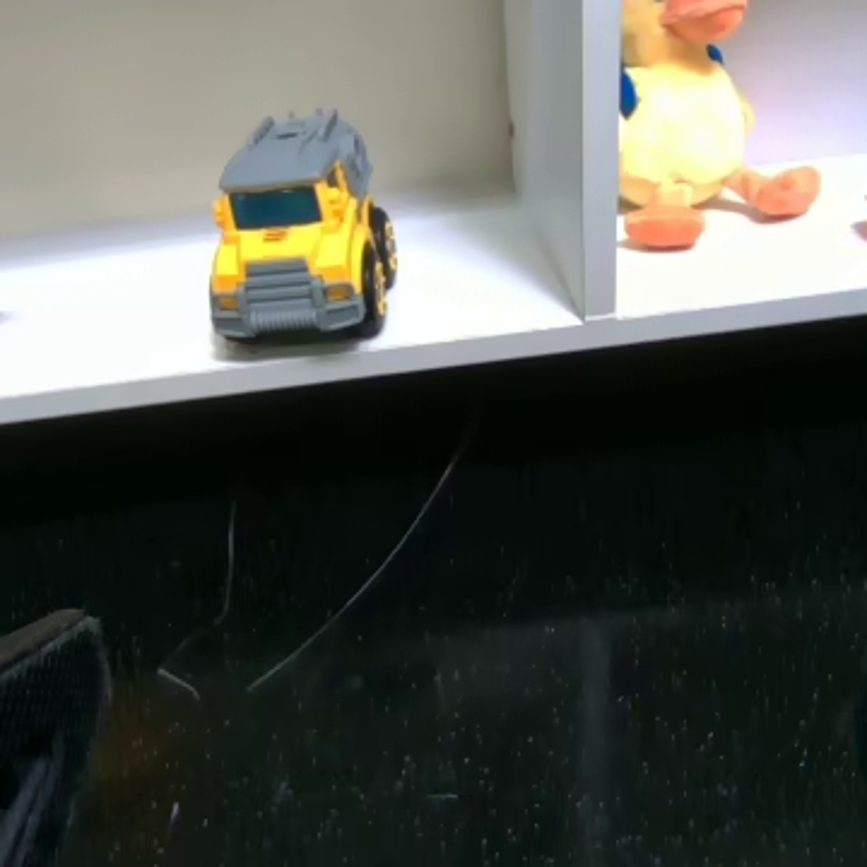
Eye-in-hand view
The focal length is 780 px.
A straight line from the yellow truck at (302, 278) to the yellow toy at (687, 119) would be 0.189 metres long.
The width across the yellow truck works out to 0.067 metres.
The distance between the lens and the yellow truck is 0.277 metres.
